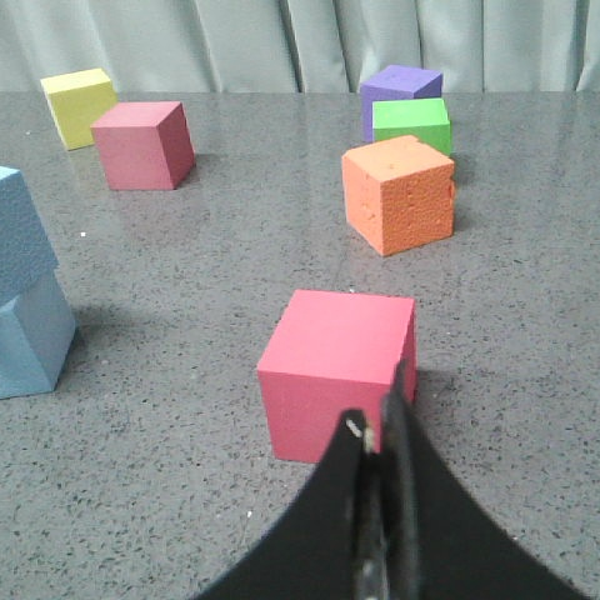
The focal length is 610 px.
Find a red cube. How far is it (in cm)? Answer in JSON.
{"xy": [143, 143], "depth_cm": 52.9}
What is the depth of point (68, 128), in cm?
63.5
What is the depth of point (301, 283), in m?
0.425
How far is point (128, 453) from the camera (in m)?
0.312
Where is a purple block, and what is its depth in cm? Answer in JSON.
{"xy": [399, 81], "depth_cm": 58.3}
